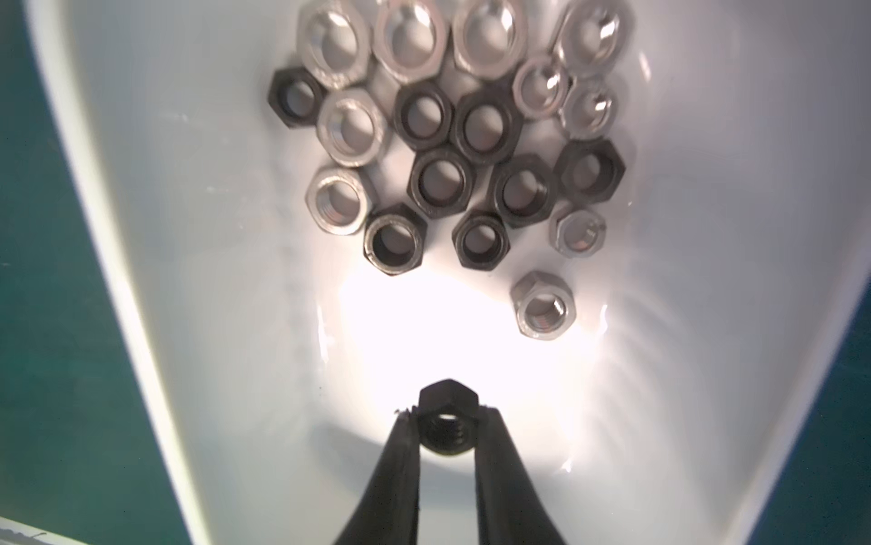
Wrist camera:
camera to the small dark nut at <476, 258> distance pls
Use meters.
approximately 0.124 meters
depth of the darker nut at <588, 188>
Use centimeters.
approximately 11.9 centimeters
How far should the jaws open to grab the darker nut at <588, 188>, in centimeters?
approximately 2.5 centimeters
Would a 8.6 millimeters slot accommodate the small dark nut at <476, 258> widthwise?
no
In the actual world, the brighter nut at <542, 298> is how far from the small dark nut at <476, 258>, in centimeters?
approximately 3.4 centimeters
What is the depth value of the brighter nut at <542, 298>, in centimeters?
approximately 13.1 centimeters
